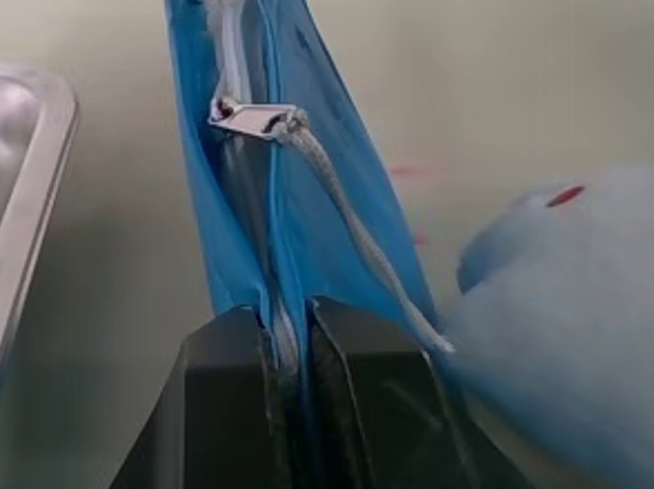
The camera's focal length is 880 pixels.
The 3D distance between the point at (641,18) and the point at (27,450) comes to 29.0 centimeters.
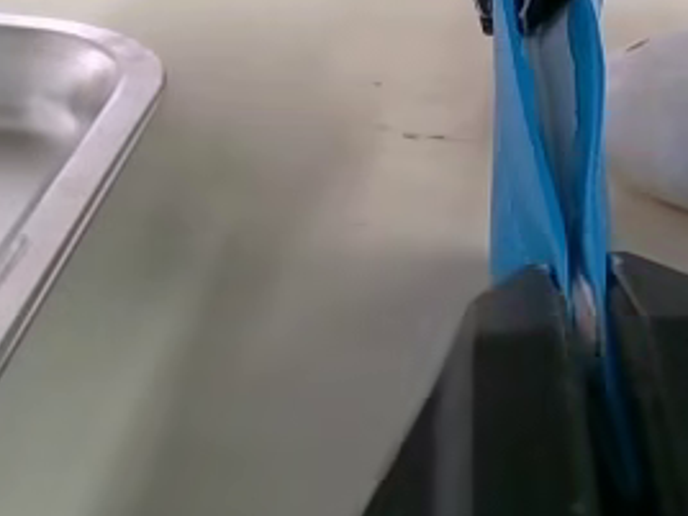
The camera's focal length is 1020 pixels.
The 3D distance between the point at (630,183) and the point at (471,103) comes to 7.1 centimeters.
